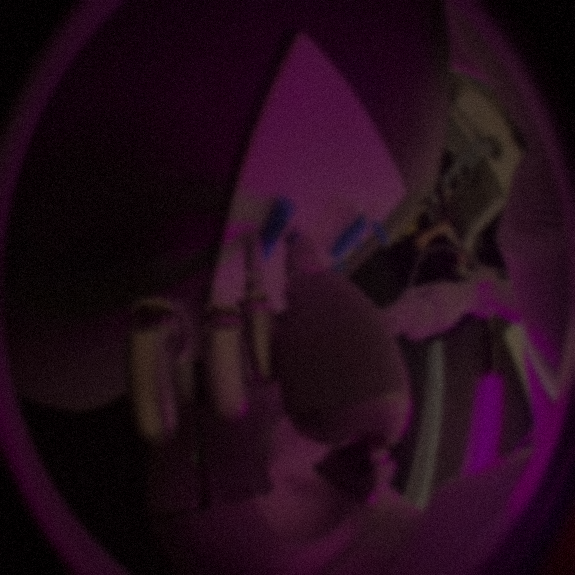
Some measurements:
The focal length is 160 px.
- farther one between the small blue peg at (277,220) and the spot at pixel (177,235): the small blue peg at (277,220)
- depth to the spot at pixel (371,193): 18.8 cm
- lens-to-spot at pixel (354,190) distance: 16.0 cm
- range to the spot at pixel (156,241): 8.1 cm
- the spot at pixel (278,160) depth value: 8.7 cm
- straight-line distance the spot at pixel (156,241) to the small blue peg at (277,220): 8.3 cm
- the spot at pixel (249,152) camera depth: 7.4 cm
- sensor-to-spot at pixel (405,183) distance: 23.7 cm
